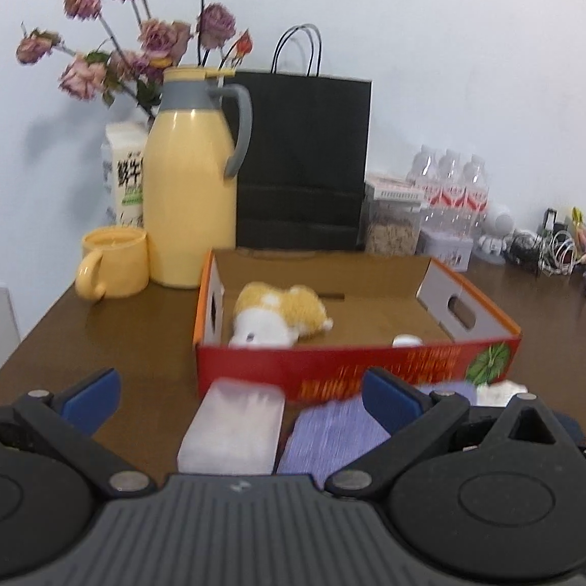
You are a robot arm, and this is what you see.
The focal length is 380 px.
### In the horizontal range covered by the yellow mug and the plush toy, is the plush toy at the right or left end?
right

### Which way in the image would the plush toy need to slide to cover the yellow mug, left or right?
left

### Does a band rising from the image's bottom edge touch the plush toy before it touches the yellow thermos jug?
yes

